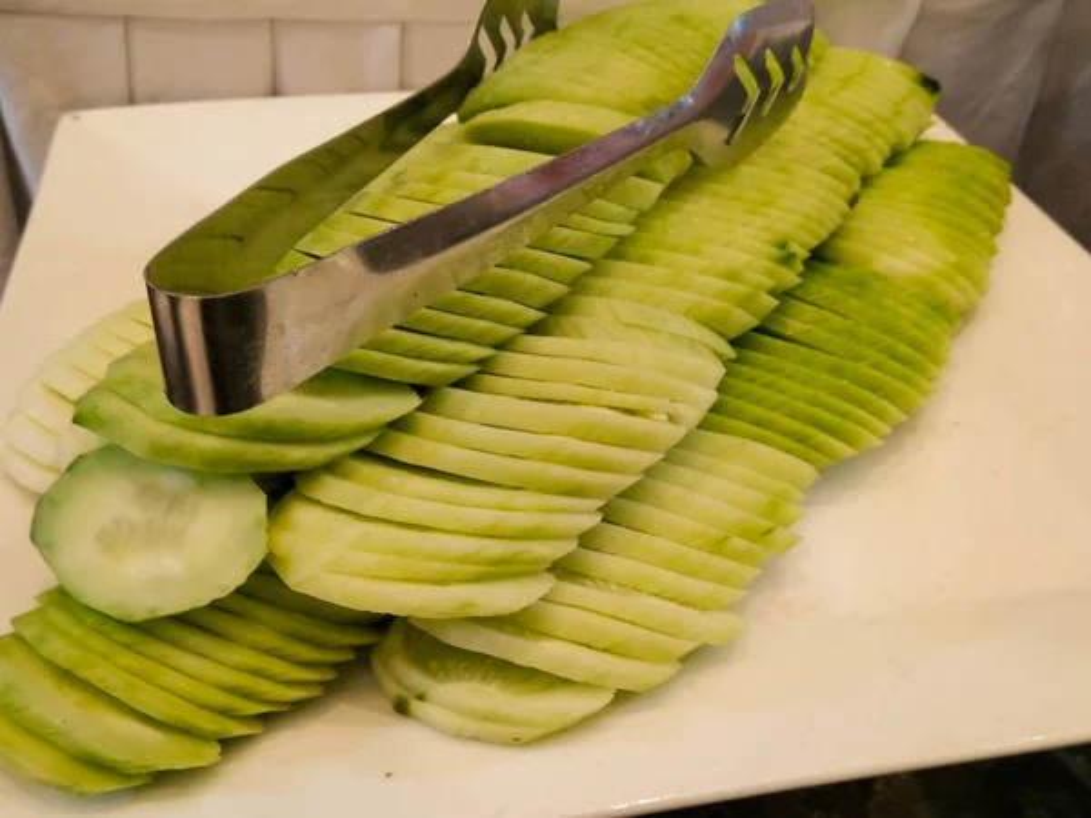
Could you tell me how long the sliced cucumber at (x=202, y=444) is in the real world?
About 59 millimeters

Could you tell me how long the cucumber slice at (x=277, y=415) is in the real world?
About 63 millimeters

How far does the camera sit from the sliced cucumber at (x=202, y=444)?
About 318 millimeters

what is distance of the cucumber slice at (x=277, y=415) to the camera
About 322 millimeters

